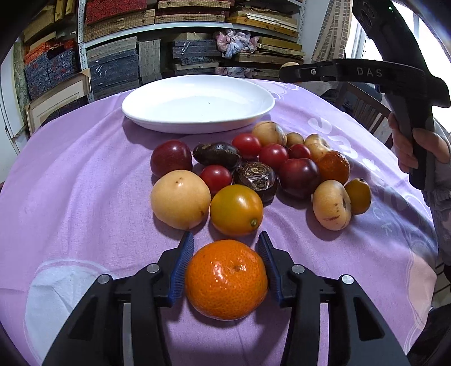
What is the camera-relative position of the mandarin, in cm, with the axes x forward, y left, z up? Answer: (7.4, 0.0, -4.1)
